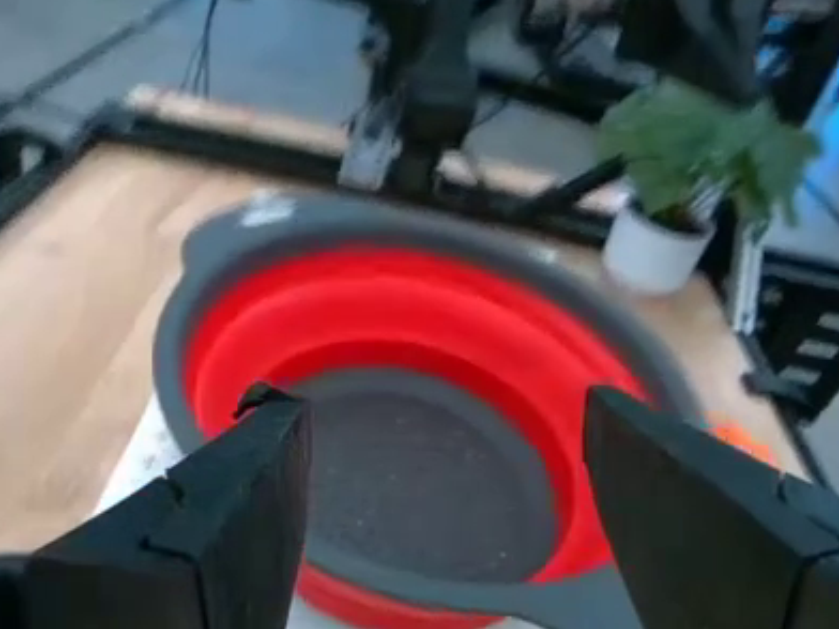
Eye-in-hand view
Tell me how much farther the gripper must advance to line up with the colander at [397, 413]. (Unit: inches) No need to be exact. 8 inches.
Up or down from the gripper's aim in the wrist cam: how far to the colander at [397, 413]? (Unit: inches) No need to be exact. Down 5 inches.
